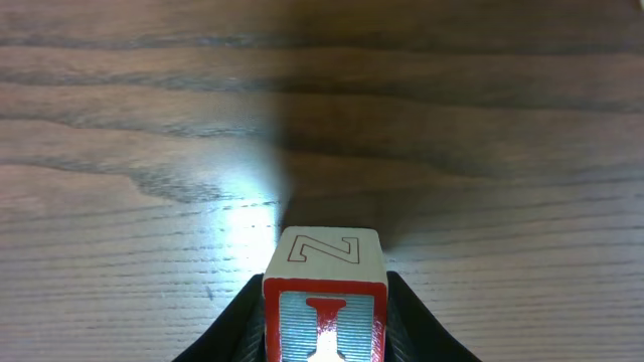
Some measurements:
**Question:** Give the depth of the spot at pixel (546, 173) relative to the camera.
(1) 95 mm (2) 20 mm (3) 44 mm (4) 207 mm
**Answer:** 1

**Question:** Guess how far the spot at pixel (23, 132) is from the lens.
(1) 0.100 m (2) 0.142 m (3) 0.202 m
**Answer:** 1

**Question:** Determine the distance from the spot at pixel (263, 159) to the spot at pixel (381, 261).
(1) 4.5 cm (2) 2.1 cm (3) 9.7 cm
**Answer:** 1

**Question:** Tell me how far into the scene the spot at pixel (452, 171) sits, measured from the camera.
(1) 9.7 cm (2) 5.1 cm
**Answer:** 1

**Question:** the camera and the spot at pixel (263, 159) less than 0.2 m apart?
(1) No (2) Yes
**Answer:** 2

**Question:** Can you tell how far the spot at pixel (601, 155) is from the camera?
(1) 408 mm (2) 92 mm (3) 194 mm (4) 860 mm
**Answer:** 2

